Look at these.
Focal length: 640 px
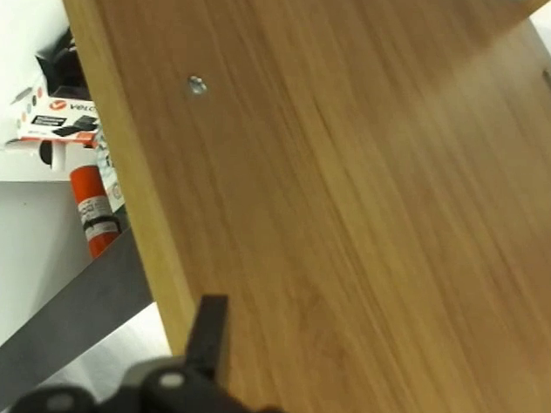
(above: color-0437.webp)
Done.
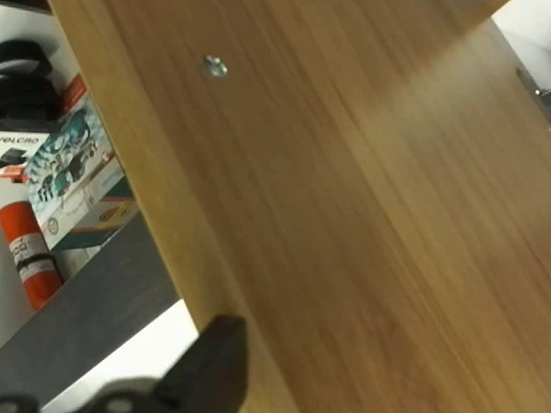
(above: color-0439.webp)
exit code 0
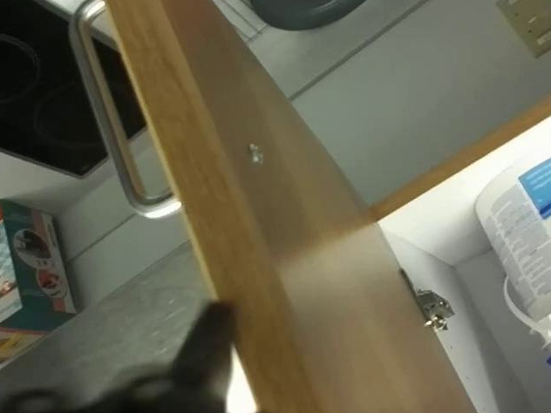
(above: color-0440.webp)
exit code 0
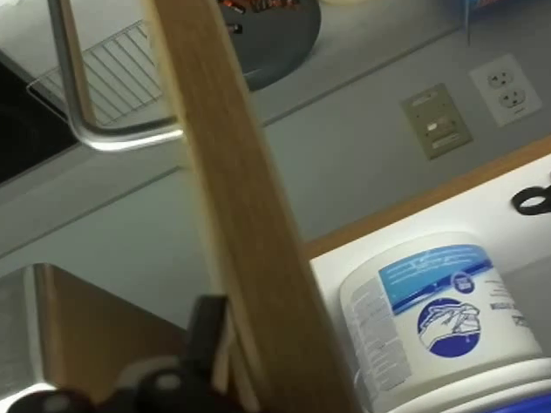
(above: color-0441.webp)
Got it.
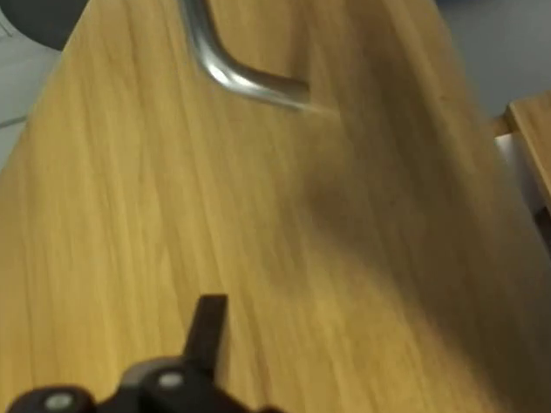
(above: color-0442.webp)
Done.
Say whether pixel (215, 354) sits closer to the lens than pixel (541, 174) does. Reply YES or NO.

YES

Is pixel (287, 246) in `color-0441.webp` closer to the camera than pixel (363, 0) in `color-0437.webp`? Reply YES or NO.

YES

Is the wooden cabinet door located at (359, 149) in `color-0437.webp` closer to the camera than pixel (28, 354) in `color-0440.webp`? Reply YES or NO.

YES

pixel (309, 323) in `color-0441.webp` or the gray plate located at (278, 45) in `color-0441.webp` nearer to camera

pixel (309, 323) in `color-0441.webp`

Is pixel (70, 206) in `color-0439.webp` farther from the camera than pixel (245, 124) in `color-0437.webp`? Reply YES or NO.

YES

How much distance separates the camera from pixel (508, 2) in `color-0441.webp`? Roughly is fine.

986 mm

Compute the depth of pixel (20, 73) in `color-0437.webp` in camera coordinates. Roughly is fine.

1179 mm

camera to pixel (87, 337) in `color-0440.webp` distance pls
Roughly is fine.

438 mm

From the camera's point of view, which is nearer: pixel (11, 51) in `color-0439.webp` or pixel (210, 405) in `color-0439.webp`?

pixel (210, 405) in `color-0439.webp`

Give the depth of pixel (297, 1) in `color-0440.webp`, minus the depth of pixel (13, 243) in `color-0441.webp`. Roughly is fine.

-166 mm

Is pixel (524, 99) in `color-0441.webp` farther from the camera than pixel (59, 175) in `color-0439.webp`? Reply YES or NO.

NO

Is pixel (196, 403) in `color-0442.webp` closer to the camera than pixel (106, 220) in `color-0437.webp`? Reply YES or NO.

YES

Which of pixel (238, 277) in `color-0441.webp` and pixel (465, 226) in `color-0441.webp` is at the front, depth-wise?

pixel (238, 277) in `color-0441.webp`

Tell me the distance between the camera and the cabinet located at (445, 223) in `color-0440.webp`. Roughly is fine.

698 mm

